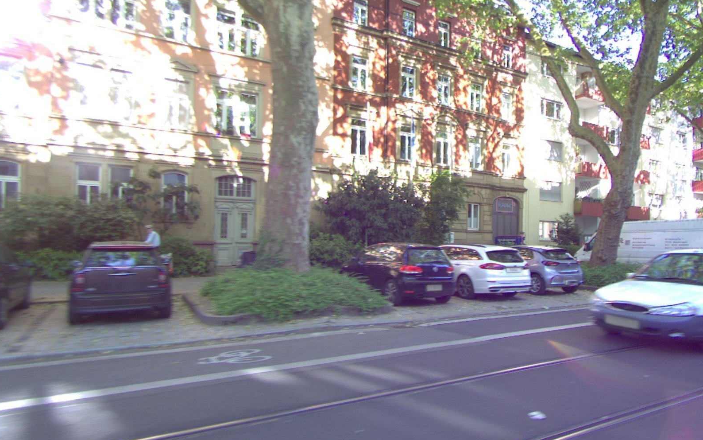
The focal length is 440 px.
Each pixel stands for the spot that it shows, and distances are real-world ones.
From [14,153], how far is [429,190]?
16.5 metres

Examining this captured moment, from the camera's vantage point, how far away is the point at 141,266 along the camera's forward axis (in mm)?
8175

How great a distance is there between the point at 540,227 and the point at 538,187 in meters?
2.69

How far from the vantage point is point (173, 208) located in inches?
740

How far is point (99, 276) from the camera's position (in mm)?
7900

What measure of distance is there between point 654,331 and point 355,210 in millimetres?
14239

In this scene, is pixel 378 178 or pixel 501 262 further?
pixel 378 178

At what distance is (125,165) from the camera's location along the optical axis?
59.3ft

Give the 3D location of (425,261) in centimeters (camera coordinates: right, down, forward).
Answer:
(176, 95, 1025)

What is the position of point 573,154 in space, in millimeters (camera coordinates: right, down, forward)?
(17479, -4968, 33302)

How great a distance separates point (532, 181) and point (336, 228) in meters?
15.0

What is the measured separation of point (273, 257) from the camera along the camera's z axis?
32.4 feet

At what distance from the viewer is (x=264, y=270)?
9.66 metres

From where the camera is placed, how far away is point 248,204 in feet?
66.2

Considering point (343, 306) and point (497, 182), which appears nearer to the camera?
point (343, 306)

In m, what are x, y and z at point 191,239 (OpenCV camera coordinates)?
(-6.70, 0.79, 18.86)

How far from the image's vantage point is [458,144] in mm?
26076

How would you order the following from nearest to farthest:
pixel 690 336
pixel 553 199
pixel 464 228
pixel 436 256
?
pixel 690 336
pixel 436 256
pixel 464 228
pixel 553 199

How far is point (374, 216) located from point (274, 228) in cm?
1006

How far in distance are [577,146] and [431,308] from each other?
1152 inches

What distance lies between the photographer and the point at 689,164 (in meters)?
38.8

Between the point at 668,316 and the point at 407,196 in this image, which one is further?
the point at 407,196

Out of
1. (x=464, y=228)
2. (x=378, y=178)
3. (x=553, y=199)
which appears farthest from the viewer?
(x=553, y=199)
